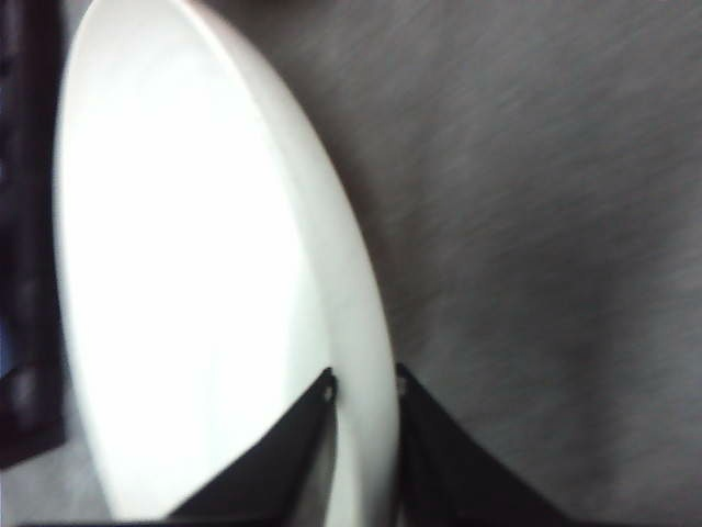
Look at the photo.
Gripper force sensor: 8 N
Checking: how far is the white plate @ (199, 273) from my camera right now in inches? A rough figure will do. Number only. 8
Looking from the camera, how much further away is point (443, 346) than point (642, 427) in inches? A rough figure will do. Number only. 1
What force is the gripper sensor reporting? 8 N
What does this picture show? It shows a close-up of a smooth white object with a curved rim, with the dark tips of a gripper at its lower edge and a grey surface behind it.
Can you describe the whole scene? A bright white, curved object that looks like a plate or shallow dish is seen very close up, tilted on its side. Two dark, pointed gripper fingers meet at its rim near the bottom of the view. The background is a blurry dark grey surface, with a black object along the left edge.
